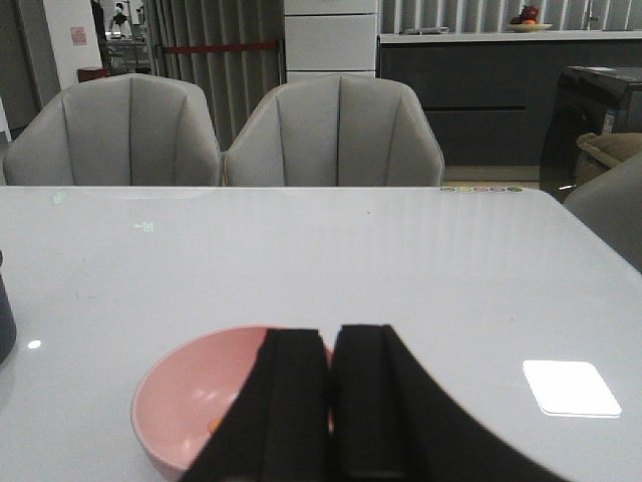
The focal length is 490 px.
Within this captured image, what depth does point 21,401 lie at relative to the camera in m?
0.392

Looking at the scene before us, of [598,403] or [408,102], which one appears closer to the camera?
[598,403]

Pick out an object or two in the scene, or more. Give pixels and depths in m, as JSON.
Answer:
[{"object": "bowl", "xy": [190, 403], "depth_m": 0.352}]

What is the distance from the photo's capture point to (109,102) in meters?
1.184

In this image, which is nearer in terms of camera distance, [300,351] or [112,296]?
[300,351]

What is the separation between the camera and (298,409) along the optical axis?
81 millimetres

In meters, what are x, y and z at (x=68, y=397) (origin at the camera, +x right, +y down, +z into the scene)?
(-0.198, 0.133, 0.396)

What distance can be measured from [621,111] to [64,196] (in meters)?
1.607

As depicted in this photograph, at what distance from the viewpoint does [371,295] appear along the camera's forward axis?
0.533m

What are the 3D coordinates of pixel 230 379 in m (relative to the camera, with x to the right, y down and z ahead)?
(-0.067, 0.114, 0.379)

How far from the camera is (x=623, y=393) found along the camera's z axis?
0.389m

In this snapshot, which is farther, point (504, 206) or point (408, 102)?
point (408, 102)

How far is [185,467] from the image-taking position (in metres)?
0.262

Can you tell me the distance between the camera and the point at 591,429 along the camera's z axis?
1.166 ft

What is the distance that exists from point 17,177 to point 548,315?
1089 mm

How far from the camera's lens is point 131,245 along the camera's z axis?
0.669m

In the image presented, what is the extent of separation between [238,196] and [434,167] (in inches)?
16.49

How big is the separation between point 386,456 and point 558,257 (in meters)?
0.608
